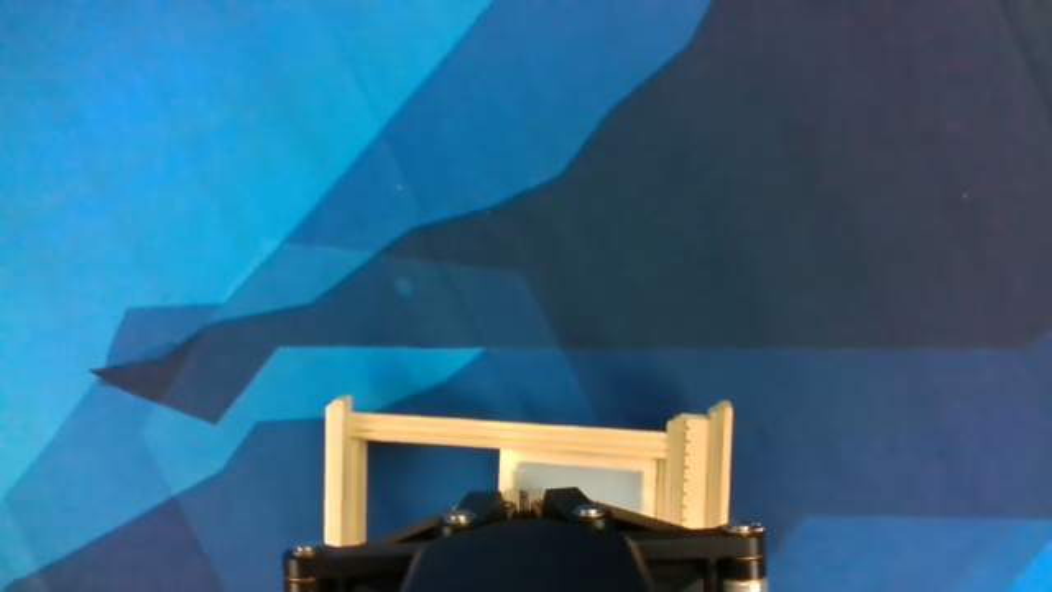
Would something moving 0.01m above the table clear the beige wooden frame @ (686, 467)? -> no
